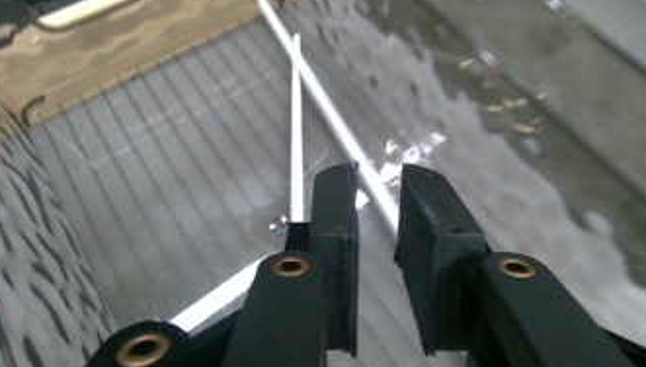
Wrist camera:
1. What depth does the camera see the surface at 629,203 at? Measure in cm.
I'd say 17.8 centimetres.
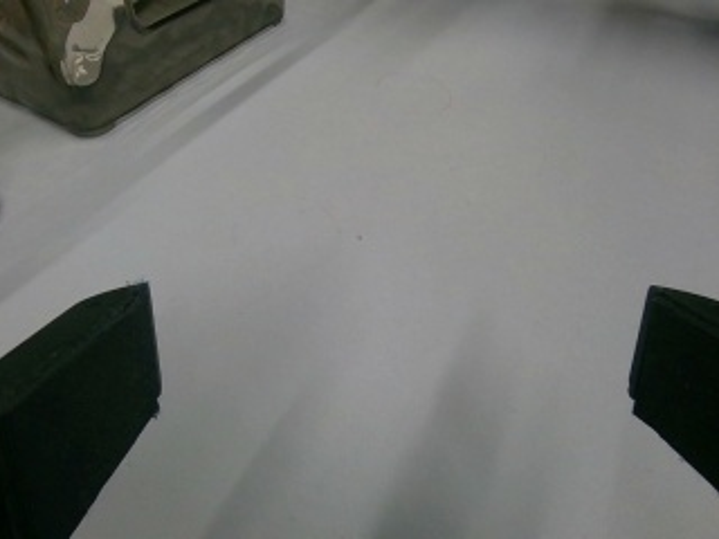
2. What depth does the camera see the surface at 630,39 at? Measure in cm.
I'd say 33.2 centimetres.
